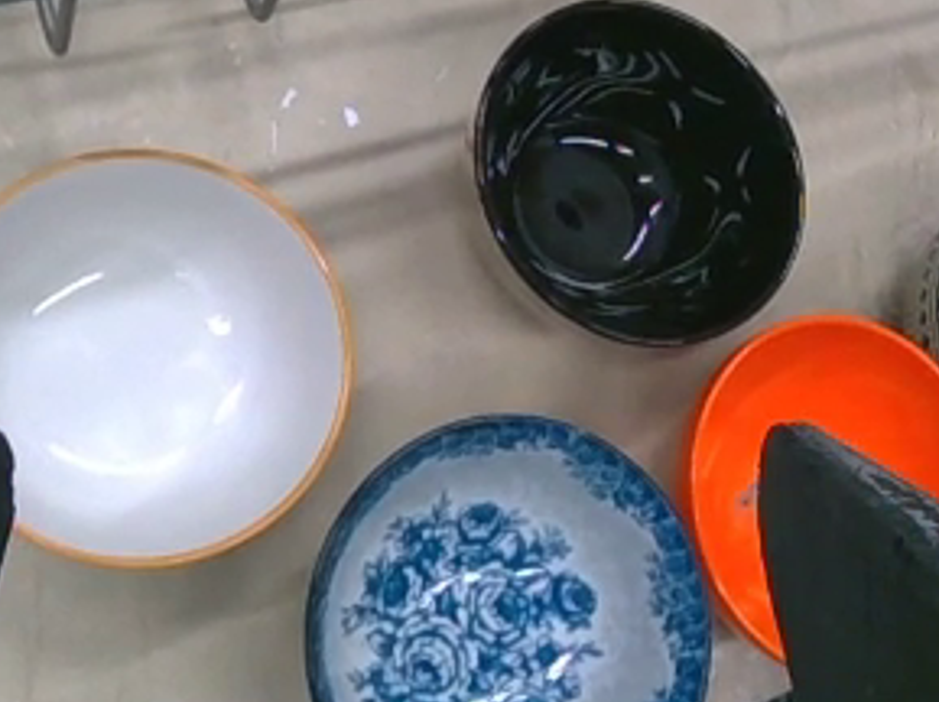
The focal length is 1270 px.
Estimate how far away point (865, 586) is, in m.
0.111
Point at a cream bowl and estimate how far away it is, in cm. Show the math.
Location: (134, 313)
Edge pixels: (6, 193), (277, 517)
Apparent size = sqrt((277 - 6)^2 + (517 - 193)^2) = 422 px
True size: about 11.2 cm
Distance = focal length * true size / apparent size = 1270 * 11.2 / 422 = 33.7 cm
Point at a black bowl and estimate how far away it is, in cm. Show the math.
Location: (635, 151)
Edge pixels: (638, 1), (638, 342)
Apparent size = 342 - 1 = 341 px
True size: about 10.9 cm
Distance = focal length * true size / apparent size = 1270 * 10.9 / 341 = 40.6 cm
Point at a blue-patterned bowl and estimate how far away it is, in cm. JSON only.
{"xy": [511, 606], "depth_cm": 39.3}
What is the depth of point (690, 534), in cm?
37.4
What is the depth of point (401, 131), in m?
0.433
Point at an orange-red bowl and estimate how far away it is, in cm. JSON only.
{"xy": [849, 378], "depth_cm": 42.1}
